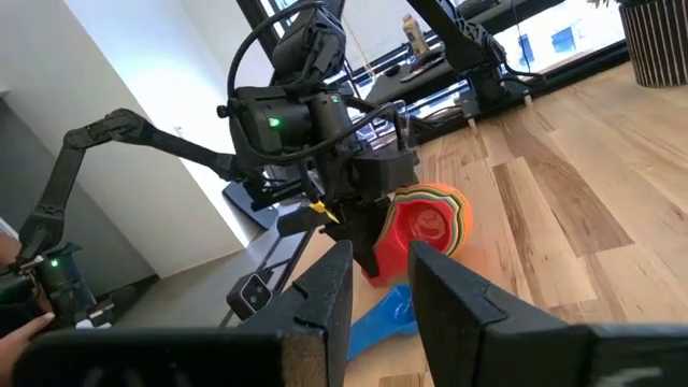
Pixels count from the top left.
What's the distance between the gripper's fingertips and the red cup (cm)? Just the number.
25.9
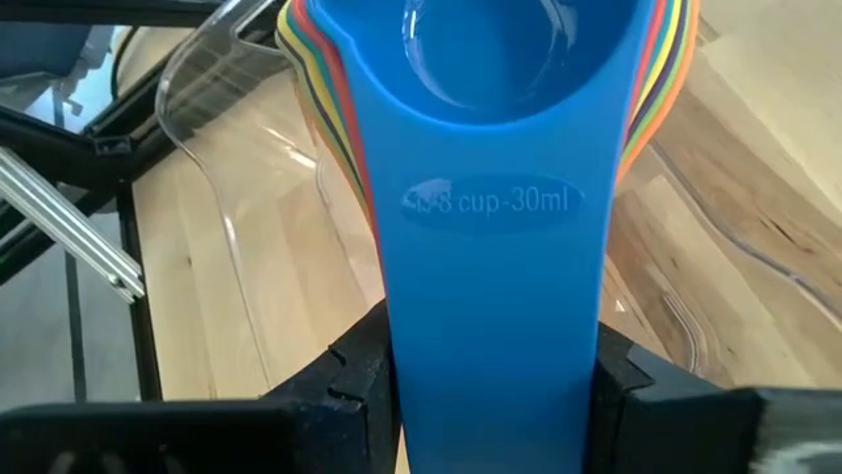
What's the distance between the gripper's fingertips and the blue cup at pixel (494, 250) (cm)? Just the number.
4.4
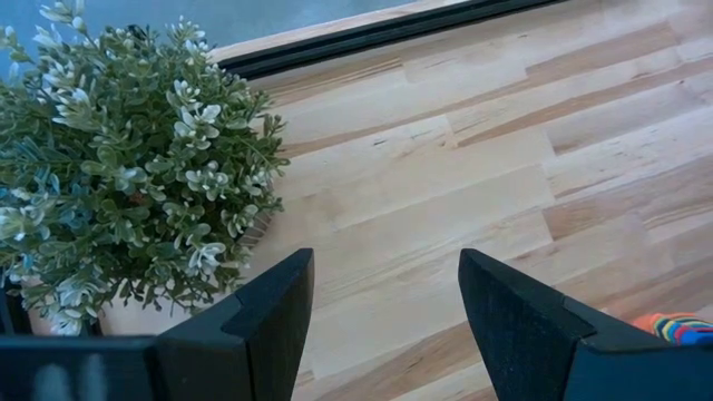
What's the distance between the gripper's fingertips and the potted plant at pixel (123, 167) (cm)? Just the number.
12.7
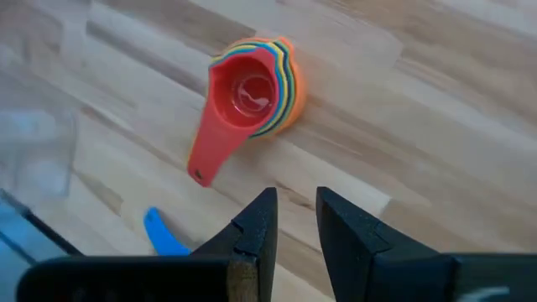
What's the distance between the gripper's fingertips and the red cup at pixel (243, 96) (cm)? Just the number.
15.2
